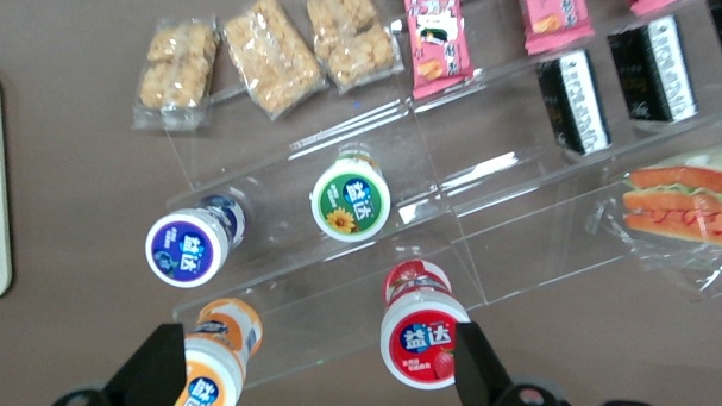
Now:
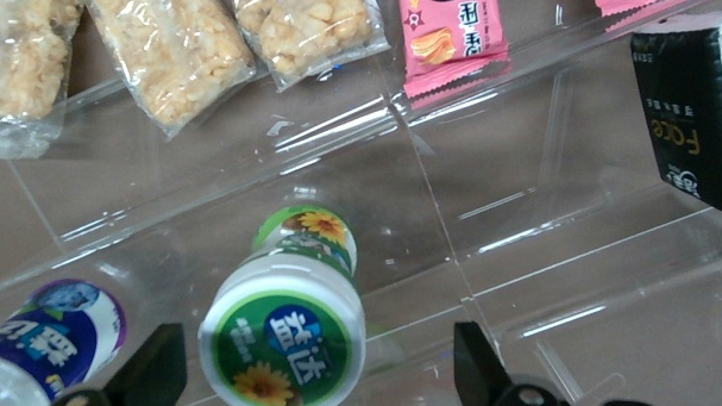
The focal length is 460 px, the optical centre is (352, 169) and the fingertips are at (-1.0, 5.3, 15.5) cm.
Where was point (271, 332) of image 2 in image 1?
[346, 192]
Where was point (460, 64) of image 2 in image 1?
[445, 80]
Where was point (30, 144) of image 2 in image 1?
[188, 122]
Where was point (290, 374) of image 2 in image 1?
[354, 214]
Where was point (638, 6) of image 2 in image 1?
[549, 48]
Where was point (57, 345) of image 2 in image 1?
[224, 217]
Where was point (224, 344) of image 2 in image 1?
[323, 198]
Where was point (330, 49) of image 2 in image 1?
[370, 69]
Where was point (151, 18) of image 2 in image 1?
[264, 50]
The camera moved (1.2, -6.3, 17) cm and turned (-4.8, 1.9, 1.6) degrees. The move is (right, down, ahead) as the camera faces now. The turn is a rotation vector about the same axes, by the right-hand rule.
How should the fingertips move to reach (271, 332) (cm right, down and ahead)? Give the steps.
Match in image 1: (346, 192)
Lens distortion: small
With the camera's turn undone = (346, 192) rotated by (4.8, -1.9, -1.6) degrees = (331, 154)
Parallax in y = 154 − 332 = -178 px
Pixels from centre = 154 − 169 = -15 px
Depth = (focal length × move down − pixels from centre × move ahead) ÷ parallax = (460 × (-6.3) − (-15) × 17) ÷ (-178) = (-2898 − (-255)) ÷ (-178) = -2643 ÷ (-178) = 14.8 cm
Right of the camera = (x − centre x) × depth ÷ focal length = (271 − 352) × 14.8 ÷ 460 = -2.6 cm
Down from the camera = (y − centre y) × depth ÷ focal length = (332 − 169) × 14.8 ÷ 460 = 5.2 cm
From the fingertips = (right, down, depth) − fingertips = (-2.6, 5.2, 14.8) − (-1.0, 5.3, 15.5) = (-1.6, -0.1, -0.7) cm
Is that point where the fingertips would close? yes
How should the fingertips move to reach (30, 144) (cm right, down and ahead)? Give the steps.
Match in image 1: (188, 122)
Lens distortion: small
With the camera's turn undone = (188, 122) rotated by (4.8, -1.9, -1.6) degrees = (167, 87)
Parallax in x = 167 − 30 = 137 px
Pixels from centre = 167 − 352 = -185 px
Depth = (focal length × move right − pixels from centre × move ahead) ÷ parallax = (460 × 1.2 − (-185) × 17) ÷ 137 = (552 − (-3145)) ÷ 137 = 3697 ÷ 137 = 27.0 cm
Right of the camera ≈ -19.2 cm
Down from the camera ≈ -1.5 cm
From the fingertips = (right, down, depth) − fingertips = (-19.2, -1.5, 27.0) − (-1.0, 5.3, 15.5) = (-18.2, -6.8, 11.5) cm
Is that point where the fingertips would close? no
